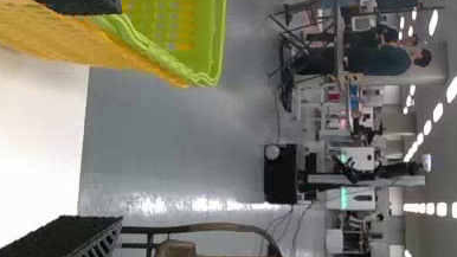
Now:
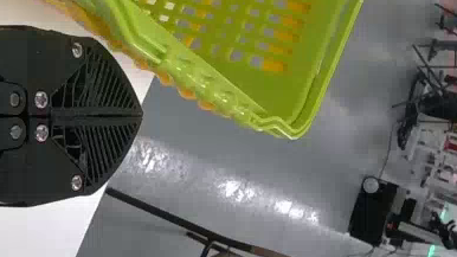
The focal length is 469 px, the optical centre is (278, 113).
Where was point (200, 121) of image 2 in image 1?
[101, 138]
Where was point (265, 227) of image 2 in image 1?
[191, 219]
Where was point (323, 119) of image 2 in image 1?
[211, 104]
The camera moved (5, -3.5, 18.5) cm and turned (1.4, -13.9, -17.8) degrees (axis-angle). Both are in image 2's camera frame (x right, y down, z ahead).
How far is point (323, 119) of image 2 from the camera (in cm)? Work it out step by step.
In image 1: (211, 104)
Lens distortion: small
Corrected for the turn = (211, 104) rotated by (-1.4, 13.9, 17.8) degrees = (328, 113)
Parallax in y = 113 - 119 = -6 px, too small to triangulate
Depth ≈ 301.4 cm
